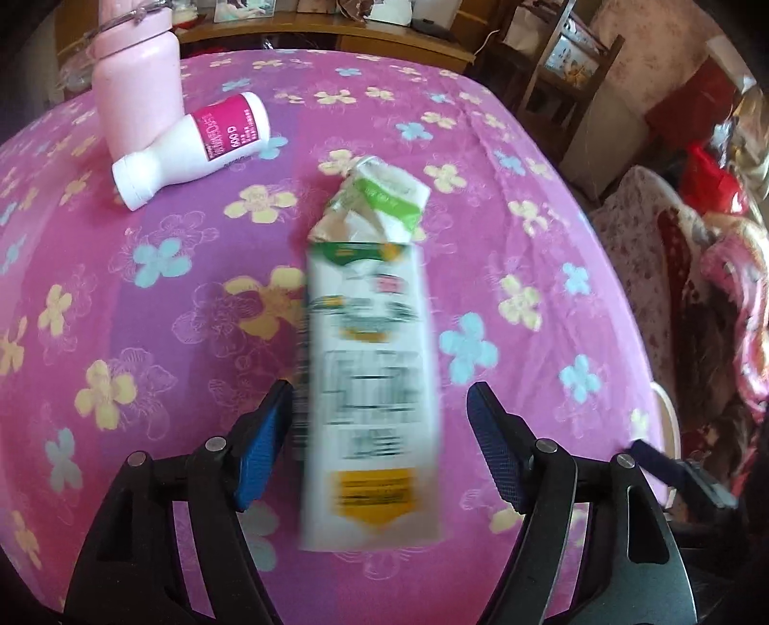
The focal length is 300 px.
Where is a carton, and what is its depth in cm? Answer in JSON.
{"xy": [370, 385], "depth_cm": 9.6}
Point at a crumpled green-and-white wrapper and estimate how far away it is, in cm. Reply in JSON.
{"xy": [380, 202], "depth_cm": 15.6}
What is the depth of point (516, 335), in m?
0.169
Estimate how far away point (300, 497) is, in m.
0.105
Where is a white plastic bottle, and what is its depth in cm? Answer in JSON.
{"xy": [192, 144], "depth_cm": 13.2}
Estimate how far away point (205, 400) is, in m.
0.112
